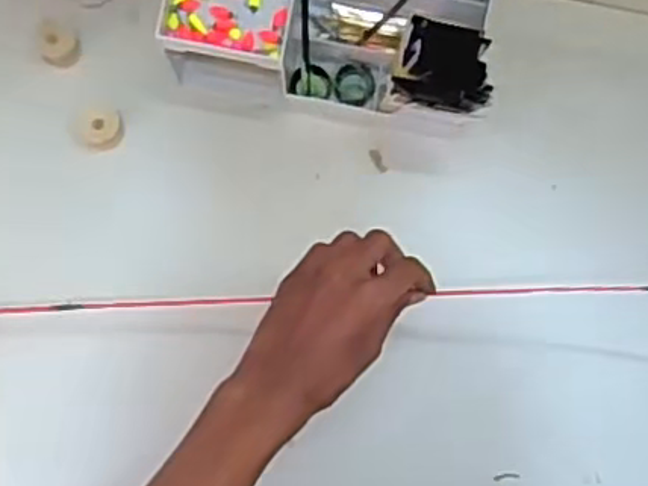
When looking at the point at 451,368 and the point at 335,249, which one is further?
the point at 451,368

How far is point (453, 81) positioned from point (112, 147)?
26.9cm

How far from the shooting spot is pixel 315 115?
71.5 cm

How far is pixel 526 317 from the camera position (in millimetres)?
684

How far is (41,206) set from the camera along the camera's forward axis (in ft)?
2.445

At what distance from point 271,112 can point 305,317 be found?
221 millimetres

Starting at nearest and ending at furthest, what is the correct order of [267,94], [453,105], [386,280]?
1. [386,280]
2. [453,105]
3. [267,94]

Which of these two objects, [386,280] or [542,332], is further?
[542,332]

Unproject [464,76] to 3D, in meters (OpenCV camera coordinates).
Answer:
(0.097, -0.114, 0.631)

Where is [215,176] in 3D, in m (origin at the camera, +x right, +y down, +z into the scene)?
(-0.086, -0.053, 0.739)

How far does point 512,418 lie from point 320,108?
282mm

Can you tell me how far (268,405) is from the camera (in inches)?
20.66

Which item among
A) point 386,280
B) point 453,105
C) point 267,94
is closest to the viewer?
point 386,280

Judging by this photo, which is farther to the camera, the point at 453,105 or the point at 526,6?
the point at 526,6

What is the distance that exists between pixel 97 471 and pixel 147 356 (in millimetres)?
93

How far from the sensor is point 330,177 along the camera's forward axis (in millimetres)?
727

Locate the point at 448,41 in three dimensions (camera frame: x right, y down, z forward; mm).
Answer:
(86, -137, 627)

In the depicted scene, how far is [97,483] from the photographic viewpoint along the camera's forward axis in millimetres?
679

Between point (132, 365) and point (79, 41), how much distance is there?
0.256 m

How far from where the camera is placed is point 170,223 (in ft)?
2.459

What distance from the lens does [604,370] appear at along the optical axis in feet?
2.229

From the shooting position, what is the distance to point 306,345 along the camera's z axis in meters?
0.542

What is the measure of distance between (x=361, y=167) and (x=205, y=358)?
0.636 feet
